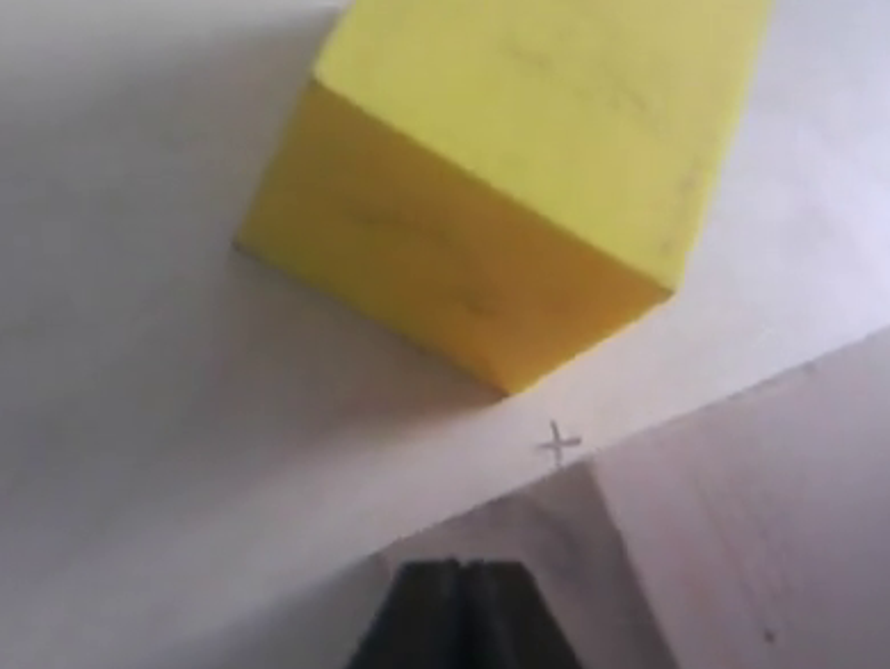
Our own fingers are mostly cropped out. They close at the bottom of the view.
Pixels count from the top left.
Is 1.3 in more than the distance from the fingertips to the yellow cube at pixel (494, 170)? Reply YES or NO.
NO.
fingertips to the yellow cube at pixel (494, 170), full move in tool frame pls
Right: 0.1 in / up: 1.6 in / forward: 1.9 in.
